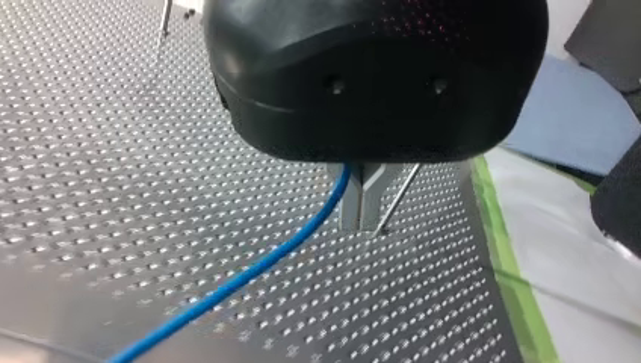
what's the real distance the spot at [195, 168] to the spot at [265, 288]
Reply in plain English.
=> Roughly 17.2 centimetres in a straight line.
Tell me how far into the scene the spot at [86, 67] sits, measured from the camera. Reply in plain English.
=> The camera is 57.4 centimetres from the spot at [86, 67].
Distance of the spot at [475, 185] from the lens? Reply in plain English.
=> It's about 74.6 centimetres away.
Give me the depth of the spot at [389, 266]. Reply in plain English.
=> The camera is 49.3 centimetres from the spot at [389, 266].
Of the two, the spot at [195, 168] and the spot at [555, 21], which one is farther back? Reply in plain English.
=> That would be the spot at [555, 21].
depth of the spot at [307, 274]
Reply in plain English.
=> Roughly 43.8 centimetres.
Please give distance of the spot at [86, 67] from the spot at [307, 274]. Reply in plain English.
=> Close to 39.0 centimetres.
